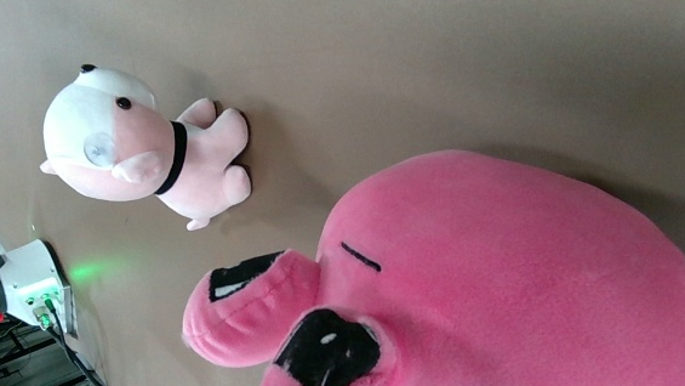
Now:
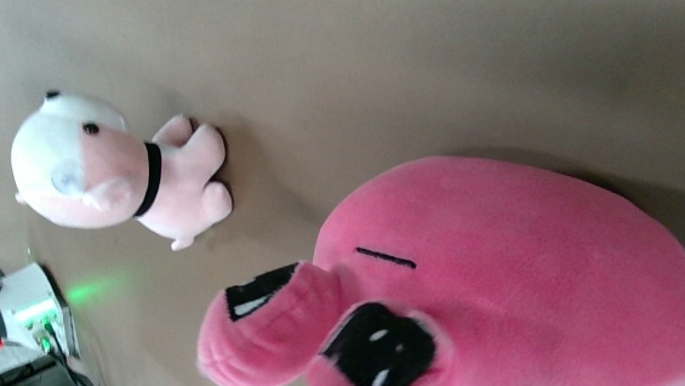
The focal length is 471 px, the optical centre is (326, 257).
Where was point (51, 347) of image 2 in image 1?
[50, 324]
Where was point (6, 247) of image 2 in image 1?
[8, 222]
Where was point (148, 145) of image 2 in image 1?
[174, 124]
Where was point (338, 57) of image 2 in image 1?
[370, 50]
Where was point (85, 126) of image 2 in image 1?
[118, 101]
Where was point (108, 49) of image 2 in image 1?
[135, 29]
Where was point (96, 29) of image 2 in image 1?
[124, 9]
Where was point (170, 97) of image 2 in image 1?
[196, 80]
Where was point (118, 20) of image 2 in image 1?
[148, 1]
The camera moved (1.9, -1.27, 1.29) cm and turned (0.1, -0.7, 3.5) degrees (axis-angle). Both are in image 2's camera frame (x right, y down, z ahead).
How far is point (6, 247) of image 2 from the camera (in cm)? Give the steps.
In image 1: (8, 222)
Lens distortion: small
With the camera's turn undone = (8, 222) rotated by (-0.1, 0.7, -3.5) degrees = (15, 242)
Shift in x = 15 − 6 = 9 px, too small to triangulate
Estimated depth ≈ 129.5 cm
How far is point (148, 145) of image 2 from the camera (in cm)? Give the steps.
In image 1: (174, 124)
Lens distortion: small
With the camera's turn undone = (174, 124) rotated by (-0.1, 0.7, -3.5) degrees = (173, 135)
Shift in x = 173 − 148 = 25 px
Pixels from centre = 173 − 326 = -153 px
Depth = (focal length × move right − pixels from centre × move ahead) ÷ shift = (471 × 1.9 − (-153) × 1.29) ÷ 25 = (894.9 − (-197.37)) ÷ 25 = 1092.27 ÷ 25 = 43.7 cm
